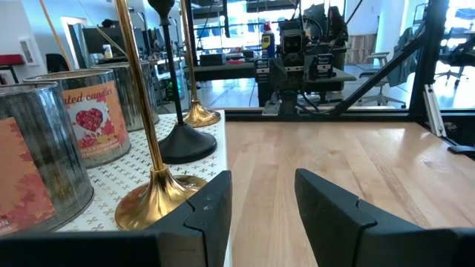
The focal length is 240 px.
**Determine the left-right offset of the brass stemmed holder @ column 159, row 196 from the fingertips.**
left by 6.0 centimeters

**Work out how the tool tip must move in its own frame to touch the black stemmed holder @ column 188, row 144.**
left by 6.2 centimeters, down by 3.6 centimeters and forward by 12.8 centimeters

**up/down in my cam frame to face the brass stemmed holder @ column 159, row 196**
down

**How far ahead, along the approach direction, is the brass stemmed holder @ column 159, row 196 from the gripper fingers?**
approx. 3.1 centimeters

